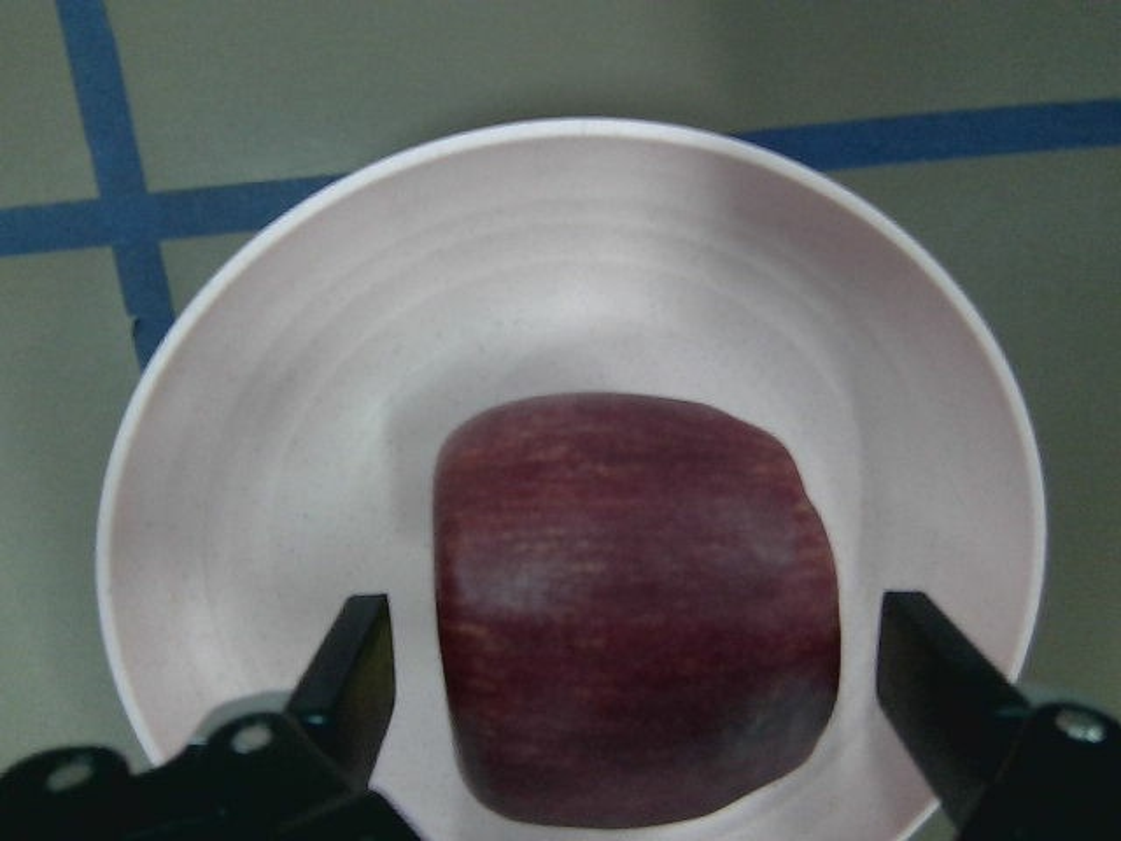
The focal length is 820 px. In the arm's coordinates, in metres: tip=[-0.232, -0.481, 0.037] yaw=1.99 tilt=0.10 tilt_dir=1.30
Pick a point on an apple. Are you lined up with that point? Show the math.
Apple: at (640, 622)
Spot straight below the gripper: (633, 616)
Error right in the picture: about -0.004 m
Error up in the picture: about 0.021 m
Picture right, in the arm's axes = (cos(yaw), sin(yaw)) = (cos(1.99), sin(1.99)) = (-0.407, 0.913)
Picture up, in the arm's axes = (-sin(yaw), cos(yaw)) = (-0.913, -0.407)
Move = error right * picture right + error up * picture up = -0.004 * (-0.407, 0.913) + 0.021 * (-0.913, -0.407) = (-0.018, -0.012) m
Target = tip + move = (-0.232, -0.481) + (-0.018, -0.012) = (-0.250, -0.493) m
Distance to move = sqrt((-0.018)^2 + (-0.012)^2) = 0.022 m
Lined up (within 0.02 m)? 0.022 >= 0.02, so no
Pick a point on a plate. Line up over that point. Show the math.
Plate: at (500, 263)
Spot straight below the gripper: (633, 616)
Error right in the picture: about -0.023 m
Error up in the picture: about 0.066 m
Picture right, in the arm's axes = (cos(yaw), sin(yaw)) = (cos(1.99), sin(1.99)) = (-0.407, 0.913)
Picture up, in the arm's axes = (-sin(yaw), cos(yaw)) = (-0.913, -0.407)
Move = error right * picture right + error up * picture up = -0.023 * (-0.407, 0.913) + 0.066 * (-0.913, -0.407) = (-0.051, -0.048) m
Target = tip + move = (-0.232, -0.481) + (-0.051, -0.048) = (-0.283, -0.529) m
Distance to move = sqrt((-0.051)^2 + (-0.048)^2) = 0.070 m
Lined up before moving (within 0.02 m)? 0.070 >= 0.02, so no
